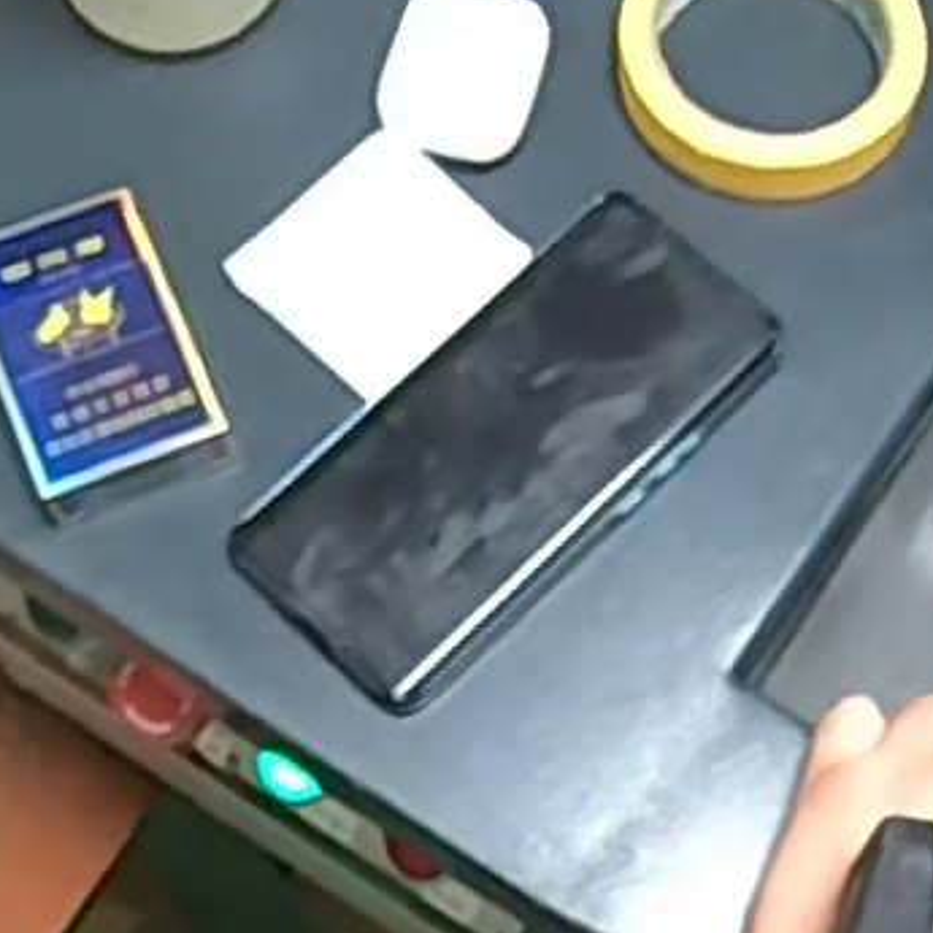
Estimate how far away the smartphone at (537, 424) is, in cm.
57.1
